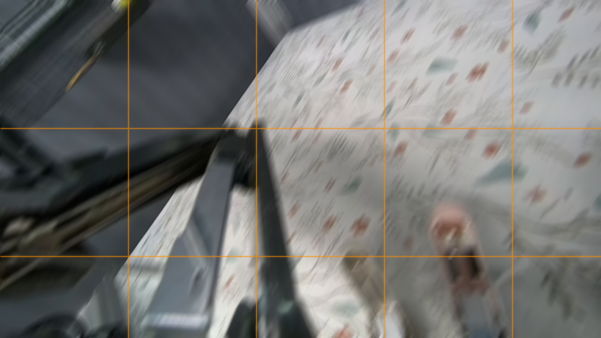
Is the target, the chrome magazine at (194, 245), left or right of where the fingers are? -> left
